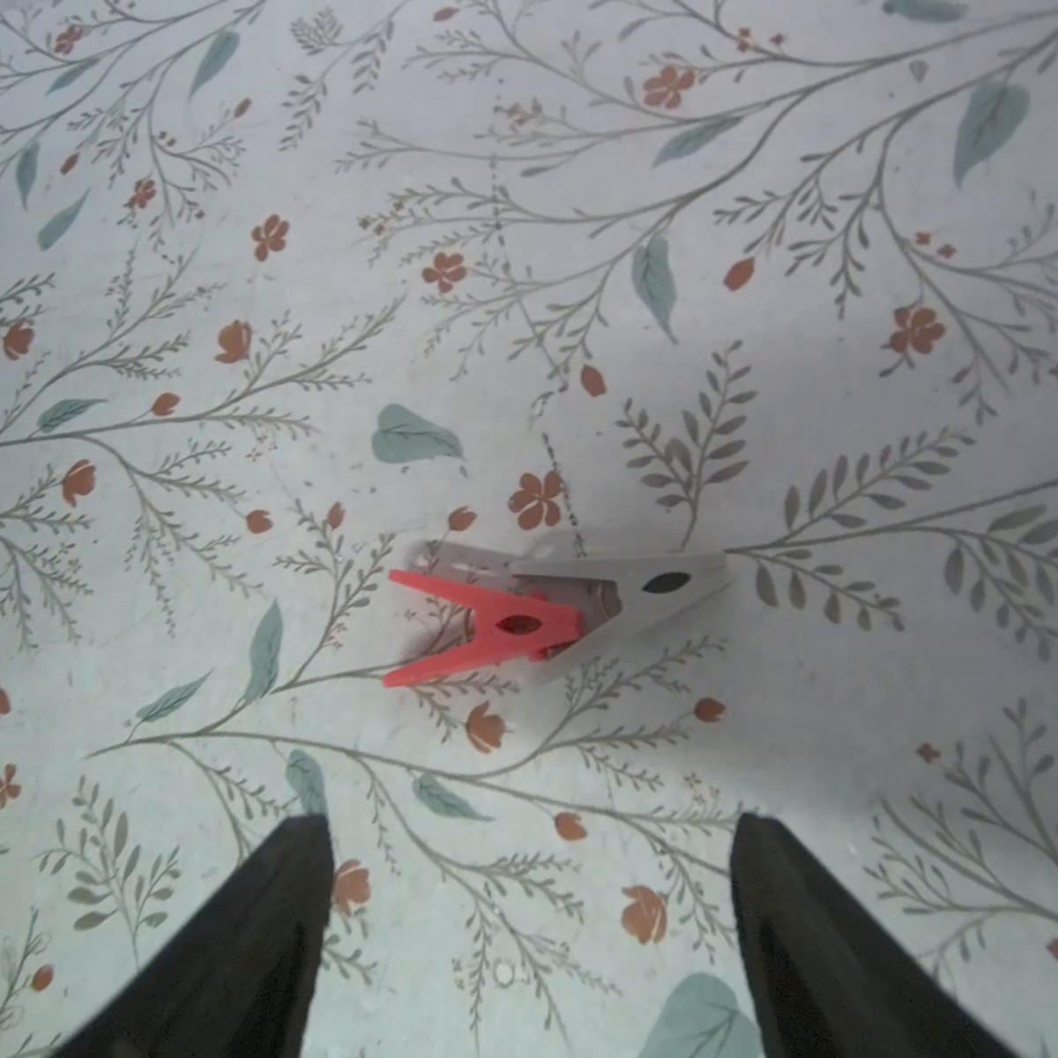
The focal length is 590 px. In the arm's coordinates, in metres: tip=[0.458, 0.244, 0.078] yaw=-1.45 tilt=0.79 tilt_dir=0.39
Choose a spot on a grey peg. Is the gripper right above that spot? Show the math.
Grey peg: at (643, 587)
Spot straight below the gripper: (592, 804)
Gap right in the image ≈ 0.016 m
Gap up in the image ≈ 0.048 m
Image right, in the arm's axes = (cos(yaw), sin(yaw)) = (cos(-1.45), sin(-1.45)) = (0.121, -0.993)
Image up, in the arm's axes = (-sin(yaw), cos(yaw)) = (0.993, 0.121)
Move = gap right × image right + gap up × image up = 0.016 × (0.121, -0.993) + 0.048 × (0.993, 0.121) = (0.050, -0.010) m
Target = tip + move = (0.458, 0.244) + (0.050, -0.010) = (0.508, 0.234) m
Distance to move = √(0.050² + (-0.010)²) = 0.051 m
Lined up (within 0.02 m)? 0.051 ≥ 0.02, so no
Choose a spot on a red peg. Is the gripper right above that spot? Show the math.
Red peg: at (486, 627)
Spot straight below the gripper: (592, 804)
Gap right in the image ≈ -0.024 m
Gap up in the image ≈ 0.040 m
Image right, in the arm's axes = (cos(yaw), sin(yaw)) = (cos(-1.45), sin(-1.45)) = (0.121, -0.993)
Image up, in the arm's axes = (-sin(yaw), cos(yaw)) = (0.993, 0.121)
Move = gap right × image right + gap up × image up = -0.024 × (0.121, -0.993) + 0.040 × (0.993, 0.121) = (0.037, 0.029) m
Target = tip + move = (0.458, 0.244) + (0.037, 0.029) = (0.495, 0.273) m
Distance to move = √(0.037² + 0.029²) = 0.047 m
Lined up (within 0.02 m)? 0.047 ≥ 0.02, so no
